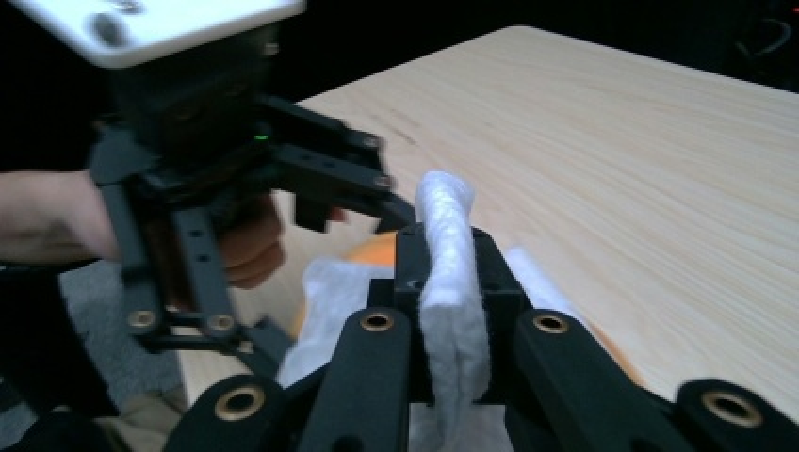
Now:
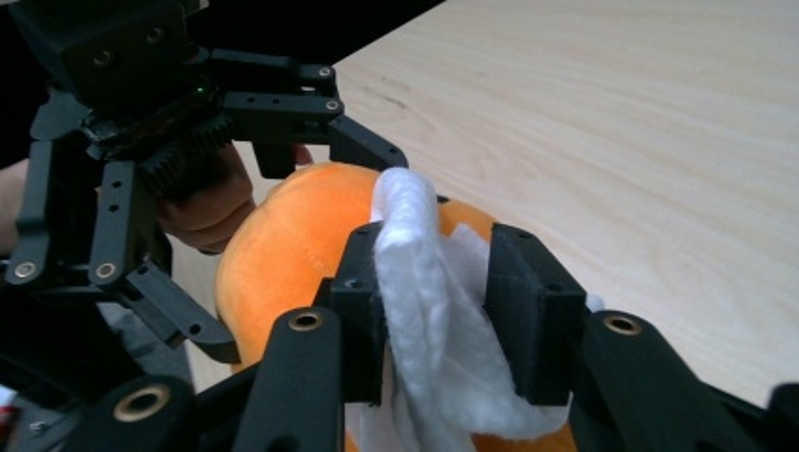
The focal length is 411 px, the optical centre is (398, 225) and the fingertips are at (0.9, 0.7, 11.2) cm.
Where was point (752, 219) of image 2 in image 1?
[725, 303]
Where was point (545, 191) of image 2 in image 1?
[546, 248]
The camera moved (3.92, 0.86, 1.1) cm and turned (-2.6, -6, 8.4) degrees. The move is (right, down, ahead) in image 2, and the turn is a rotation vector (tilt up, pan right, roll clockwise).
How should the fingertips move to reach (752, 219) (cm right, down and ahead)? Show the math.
Same point in image 1: (725, 303)
Lens distortion: small
Without the rotation = (725, 303) rotated by (2.6, 6, -8.4) degrees = (807, 234)
Shift in x = 807 − 752 = 55 px
Pixels from centre = 807 − 398 = 409 px
Depth = (focal length × move right − pixels from centre × move ahead) / shift = (411 × 3.92 − 409 × 1.1) / 55 = (1611.12 − 449.9) / 55 = 1161.22 / 55 = 21.1 cm
Right of the camera ≈ 18.4 cm
Down from the camera ≈ -0.3 cm
From the fingertips = (right, down, depth) − fingertips = (18.4, -0.3, 21.1) − (0.9, 0.7, 11.2) = (17.5, -1.0, 9.9) cm
Between the fingers? no
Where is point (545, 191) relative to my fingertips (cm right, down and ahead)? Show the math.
Same point in image 1: (546, 248)
Lens distortion: small
Without the rotation = (546, 248) rotated by (2.6, 6, -8.4) degrees = (597, 204)
Shift in x = 597 − 545 = 52 px
Pixels from centre = 597 − 398 = 199 px
Depth = (focal length × move right − pixels from centre × move ahead) / shift = (411 × 3.92 − 199 × 1.1) / 52 = (1611.12 − 218.9) / 52 = 1392.22 / 52 = 26.8 cm
Right of the camera = (x − centre x) × depth / focal length = (545 − 398) × 26.8 / 411 = 9.6 cm
Down from the camera = (y − centre y) × depth / focal length = (191 − 225) × 26.8 / 411 = -2.2 cm
From the fingertips = (right, down, depth) − fingertips = (9.6, -2.2, 26.8) − (0.9, 0.7, 11.2) = (8.7, -2.9, 15.6) cm
Between the fingers? no
